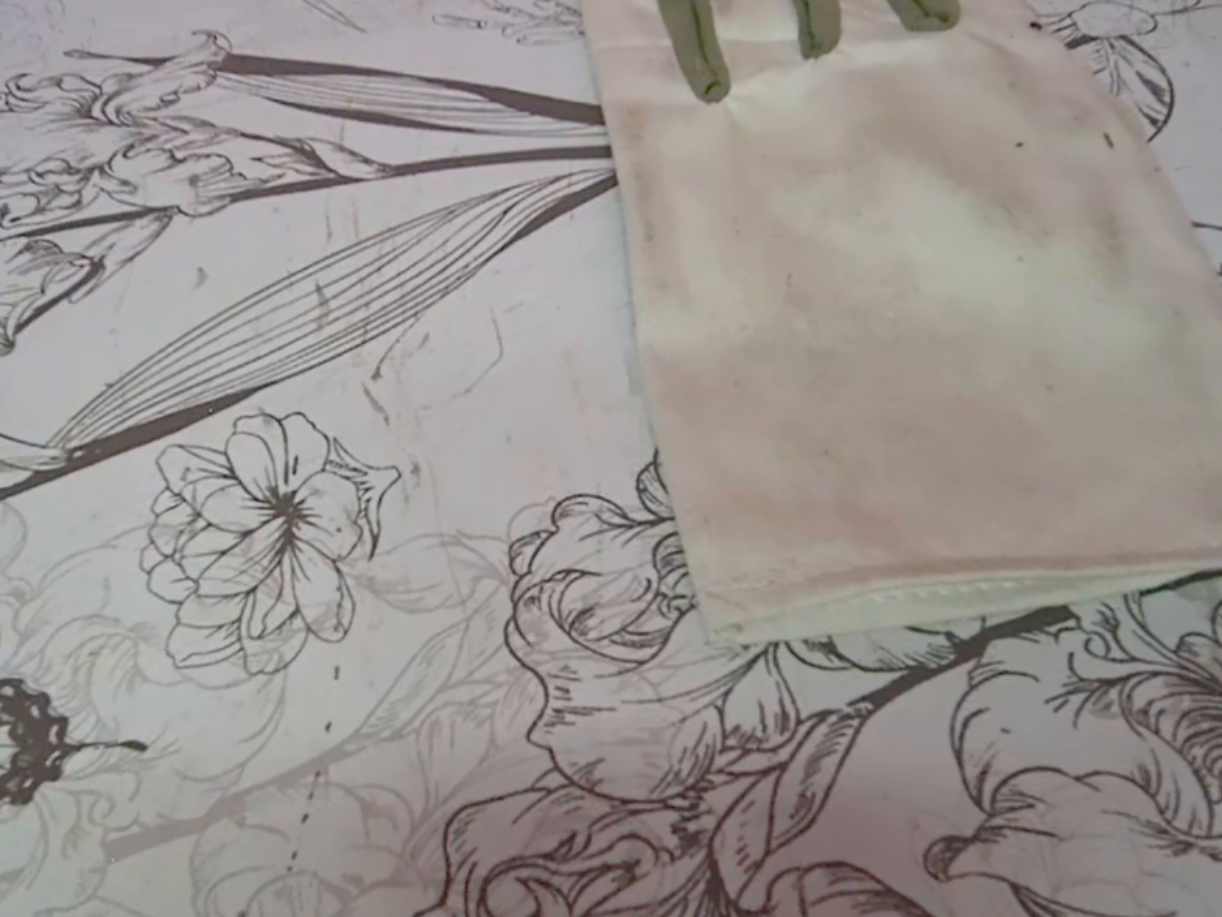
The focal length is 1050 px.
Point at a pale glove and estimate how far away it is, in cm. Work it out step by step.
Location: (923, 285)
Edges: (630, 299), (1180, 202)
Apparent size = √((1180 - 630)² + (299 - 202)²) = 558 px
Real size ≈ 13.1 cm
Distance from the camera = focal length × real size / apparent size = 1050 × 13.1 / 558 = 24.7 cm
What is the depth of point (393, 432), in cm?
24.2
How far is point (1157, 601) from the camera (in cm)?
20.4
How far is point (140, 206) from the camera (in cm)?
29.8
